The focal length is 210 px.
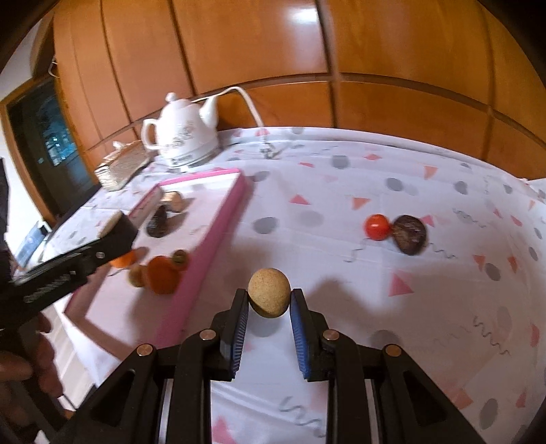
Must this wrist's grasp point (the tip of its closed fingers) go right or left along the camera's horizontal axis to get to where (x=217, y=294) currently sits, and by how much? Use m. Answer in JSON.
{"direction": "left", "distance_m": 0.050}

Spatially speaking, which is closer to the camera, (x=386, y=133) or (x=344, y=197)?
(x=344, y=197)

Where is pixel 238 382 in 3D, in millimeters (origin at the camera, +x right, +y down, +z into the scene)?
(-23, 109, 131)

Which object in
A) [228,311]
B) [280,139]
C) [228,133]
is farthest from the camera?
[228,133]

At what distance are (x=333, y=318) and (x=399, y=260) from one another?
0.10 meters

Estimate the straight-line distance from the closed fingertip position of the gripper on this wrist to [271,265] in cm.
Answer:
8.0

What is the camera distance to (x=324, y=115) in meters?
0.40

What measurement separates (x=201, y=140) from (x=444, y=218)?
0.49 metres

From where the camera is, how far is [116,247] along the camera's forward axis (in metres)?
0.13

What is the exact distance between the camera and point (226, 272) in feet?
0.69

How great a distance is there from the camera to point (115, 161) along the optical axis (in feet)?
1.57

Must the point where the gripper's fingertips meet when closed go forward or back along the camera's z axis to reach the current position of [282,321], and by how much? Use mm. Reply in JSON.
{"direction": "forward", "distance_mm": 35}

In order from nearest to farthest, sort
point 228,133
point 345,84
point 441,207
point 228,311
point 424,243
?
point 228,311 → point 424,243 → point 441,207 → point 345,84 → point 228,133

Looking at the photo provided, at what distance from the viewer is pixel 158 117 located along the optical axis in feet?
1.87

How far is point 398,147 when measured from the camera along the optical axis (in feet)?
1.18

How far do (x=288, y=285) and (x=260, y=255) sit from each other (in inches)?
4.15

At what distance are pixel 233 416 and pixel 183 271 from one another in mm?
134

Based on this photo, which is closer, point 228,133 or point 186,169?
point 186,169

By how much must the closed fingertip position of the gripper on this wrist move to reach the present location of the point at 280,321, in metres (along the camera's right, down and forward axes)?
(0.009, 0.033, 0.035)

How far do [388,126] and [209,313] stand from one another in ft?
1.56

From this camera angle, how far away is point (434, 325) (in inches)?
5.11

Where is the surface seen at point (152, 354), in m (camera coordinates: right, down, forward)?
(-0.044, 0.044, 0.062)

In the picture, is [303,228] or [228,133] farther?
[228,133]

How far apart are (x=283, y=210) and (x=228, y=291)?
0.13 meters

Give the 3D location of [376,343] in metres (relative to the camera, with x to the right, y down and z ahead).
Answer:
(0.085, 0.083, 0.135)

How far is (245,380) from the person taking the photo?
0.13 meters

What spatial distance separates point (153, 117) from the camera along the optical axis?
575 millimetres
